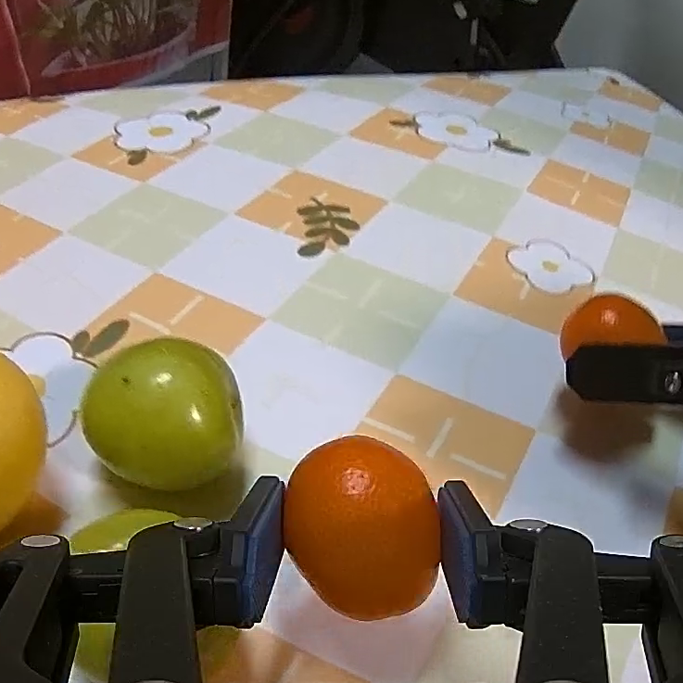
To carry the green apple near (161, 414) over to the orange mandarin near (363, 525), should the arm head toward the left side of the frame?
no
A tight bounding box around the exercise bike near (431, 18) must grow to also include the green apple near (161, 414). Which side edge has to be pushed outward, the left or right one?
left
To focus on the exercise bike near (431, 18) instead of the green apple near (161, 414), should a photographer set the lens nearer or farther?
farther
